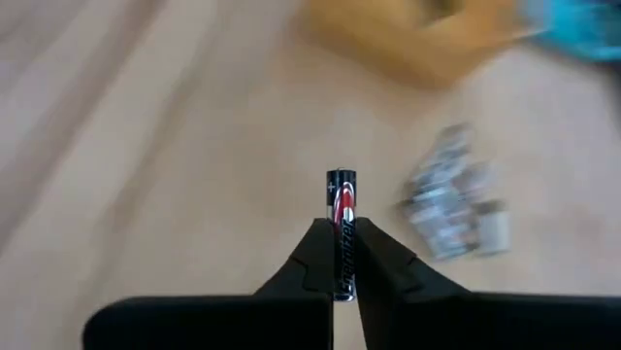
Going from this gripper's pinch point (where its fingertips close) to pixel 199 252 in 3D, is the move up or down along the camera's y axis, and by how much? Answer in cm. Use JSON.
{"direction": "down", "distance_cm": 2.4}

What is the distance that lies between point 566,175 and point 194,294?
34.4cm

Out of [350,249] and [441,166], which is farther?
[441,166]

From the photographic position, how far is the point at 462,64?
0.289 metres

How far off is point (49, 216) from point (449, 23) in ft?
1.291

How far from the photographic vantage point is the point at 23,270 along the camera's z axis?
6.00 inches

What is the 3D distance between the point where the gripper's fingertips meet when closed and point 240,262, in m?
0.096

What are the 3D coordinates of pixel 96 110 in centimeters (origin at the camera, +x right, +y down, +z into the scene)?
(-13.4, -4.2, 19.6)

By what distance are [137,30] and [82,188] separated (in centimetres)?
12.6

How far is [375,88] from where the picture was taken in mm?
276

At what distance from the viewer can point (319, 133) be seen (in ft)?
0.782

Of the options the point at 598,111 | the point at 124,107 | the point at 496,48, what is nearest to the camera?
the point at 124,107

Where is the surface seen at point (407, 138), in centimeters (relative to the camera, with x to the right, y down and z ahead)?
(8.0, -3.2, 26.2)

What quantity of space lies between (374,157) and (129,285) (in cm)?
17.9

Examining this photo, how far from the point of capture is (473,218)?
0.246 metres

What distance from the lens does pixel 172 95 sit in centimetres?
21.5

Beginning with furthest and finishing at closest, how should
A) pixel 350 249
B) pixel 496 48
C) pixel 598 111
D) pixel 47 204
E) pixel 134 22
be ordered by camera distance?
pixel 598 111 → pixel 496 48 → pixel 134 22 → pixel 47 204 → pixel 350 249

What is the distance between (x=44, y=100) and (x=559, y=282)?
0.381 metres

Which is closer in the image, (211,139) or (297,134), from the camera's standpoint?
(211,139)

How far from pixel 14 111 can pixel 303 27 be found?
21.7 centimetres

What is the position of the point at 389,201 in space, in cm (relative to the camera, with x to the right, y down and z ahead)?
(5.7, 1.8, 23.0)

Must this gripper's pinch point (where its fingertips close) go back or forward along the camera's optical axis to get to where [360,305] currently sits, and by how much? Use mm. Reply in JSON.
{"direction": "back", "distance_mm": 27}

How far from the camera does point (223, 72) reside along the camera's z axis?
237 millimetres

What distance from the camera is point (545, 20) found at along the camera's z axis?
1.297 ft

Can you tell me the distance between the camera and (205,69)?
0.764 feet

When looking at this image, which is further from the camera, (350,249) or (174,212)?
(174,212)

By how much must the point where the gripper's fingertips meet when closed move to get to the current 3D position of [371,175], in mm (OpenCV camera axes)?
(34, -20, 126)
